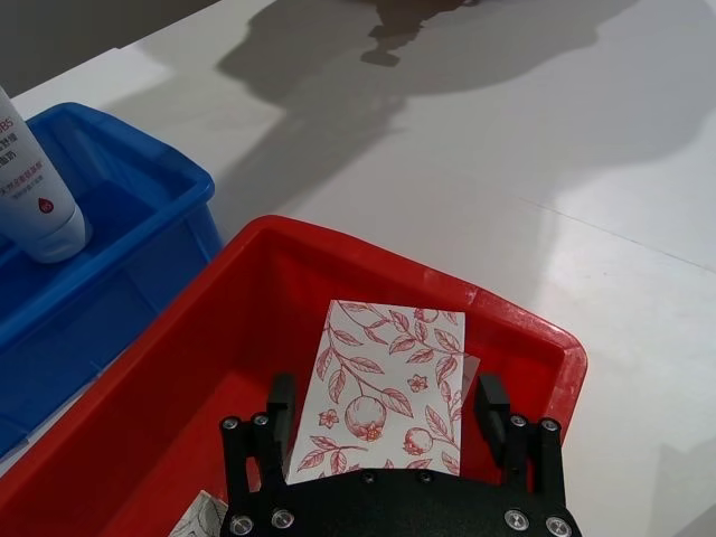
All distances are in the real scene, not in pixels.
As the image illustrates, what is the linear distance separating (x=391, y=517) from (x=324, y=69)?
1.694ft

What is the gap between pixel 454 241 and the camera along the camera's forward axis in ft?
1.202

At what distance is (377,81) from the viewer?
505 millimetres

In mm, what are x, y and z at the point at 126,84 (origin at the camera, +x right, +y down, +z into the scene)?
(-283, -226, 528)

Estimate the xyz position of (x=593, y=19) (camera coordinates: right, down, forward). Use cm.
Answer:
(26.7, -28.7, 49.8)

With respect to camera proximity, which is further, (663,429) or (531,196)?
(531,196)

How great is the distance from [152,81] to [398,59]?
299 millimetres

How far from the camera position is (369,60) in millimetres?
533

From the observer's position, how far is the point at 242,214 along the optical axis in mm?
401

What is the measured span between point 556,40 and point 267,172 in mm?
361

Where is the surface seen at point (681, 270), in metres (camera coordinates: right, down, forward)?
(0.244, 0.000, 0.330)

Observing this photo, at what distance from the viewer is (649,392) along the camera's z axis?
27.7cm

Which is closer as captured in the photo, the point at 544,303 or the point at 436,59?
the point at 544,303

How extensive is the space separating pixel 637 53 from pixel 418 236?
32.8cm

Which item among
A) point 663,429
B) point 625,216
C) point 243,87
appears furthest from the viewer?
point 243,87

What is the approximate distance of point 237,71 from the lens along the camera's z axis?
1.762 ft

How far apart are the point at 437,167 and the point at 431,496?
347 mm

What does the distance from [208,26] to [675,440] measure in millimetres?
680

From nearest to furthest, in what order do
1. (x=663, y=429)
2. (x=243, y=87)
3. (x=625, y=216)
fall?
(x=663, y=429) → (x=625, y=216) → (x=243, y=87)

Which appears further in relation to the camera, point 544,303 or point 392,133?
point 392,133

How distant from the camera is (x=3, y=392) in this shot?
24.0 cm

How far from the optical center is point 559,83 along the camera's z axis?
45.7 cm

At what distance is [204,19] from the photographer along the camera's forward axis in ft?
1.997
